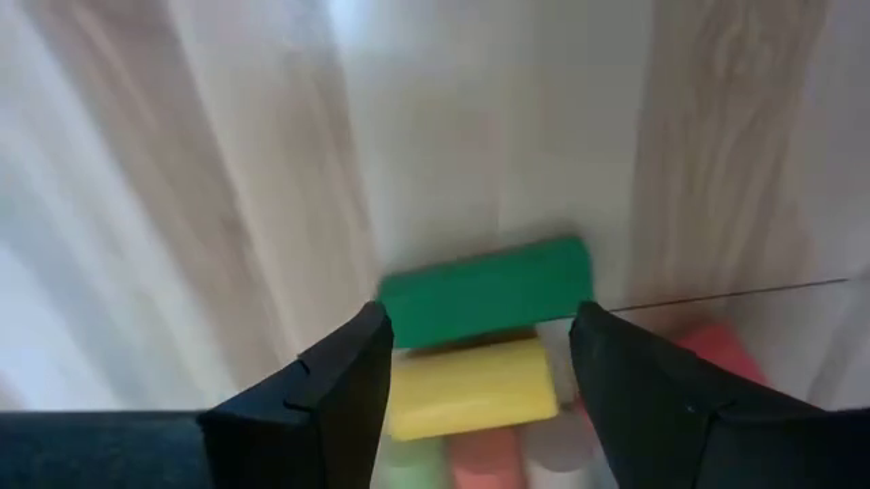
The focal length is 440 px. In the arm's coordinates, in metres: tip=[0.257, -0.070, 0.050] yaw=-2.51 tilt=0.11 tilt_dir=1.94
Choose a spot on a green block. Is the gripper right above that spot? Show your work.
Green block: pixel (518, 287)
Spot straight below the gripper: (472, 240)
Gap right in the picture ≈ 0.016 m
Gap up in the picture ≈ -0.012 m
Picture right, in the arm's axes = (cos(yaw), sin(yaw)) = (cos(-2.51), sin(-2.51)) = (-0.807, -0.590)
Picture up, in the arm's axes = (-sin(yaw), cos(yaw)) = (0.590, -0.807)
Move = gap right * picture right + gap up * picture up = 0.016 * (-0.807, -0.590) + (-0.012) * (0.590, -0.807) = (-0.020, 0.000) m
Goal = tip + move = (0.257, -0.070) + (-0.020, 0.000) = (0.237, -0.070) m
Distance to move = sqrt((-0.020)^2 + 0.000^2) = 0.02000 m
Lined up (within 0.02 m)? 0.02000 >= 0.02, so no
